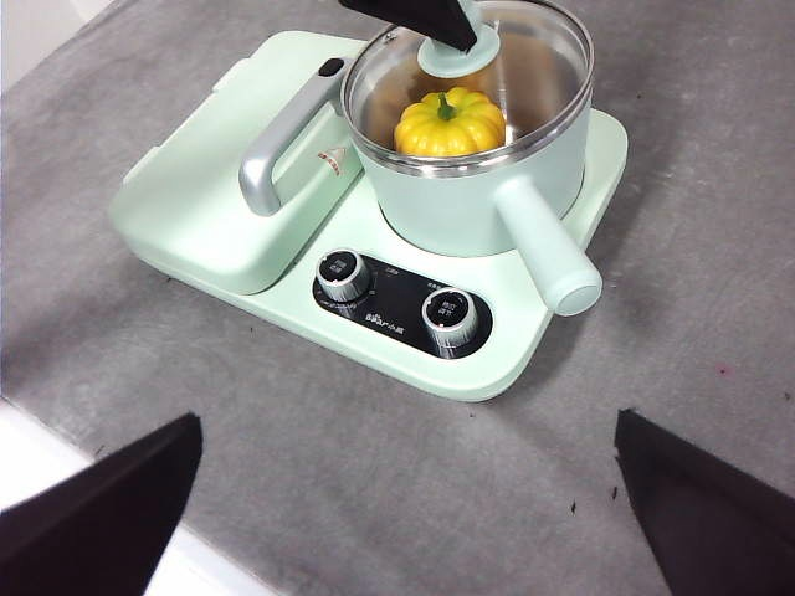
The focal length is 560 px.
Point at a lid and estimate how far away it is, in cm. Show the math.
Position in the image: (539, 75)
Edges: (349, 123), (592, 56)
Size in the image = sqrt((592 - 349)^2 + (123 - 56)^2) = 252 px
Physical size ≈ 15.5 cm
Distance = focal length * physical size / size in the image = 560 * 15.5 / 252 = 34.4 cm
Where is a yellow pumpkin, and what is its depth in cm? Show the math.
Position in the image: (454, 123)
Edges: (400, 121), (504, 121)
Size in the image = 504 - 400 = 104 px
Physical size ≈ 7.4 cm
Distance = focal length * physical size / size in the image = 560 * 7.4 / 104 = 39.8 cm
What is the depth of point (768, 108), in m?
0.47
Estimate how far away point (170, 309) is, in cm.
49.0
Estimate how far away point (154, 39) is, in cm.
76.4
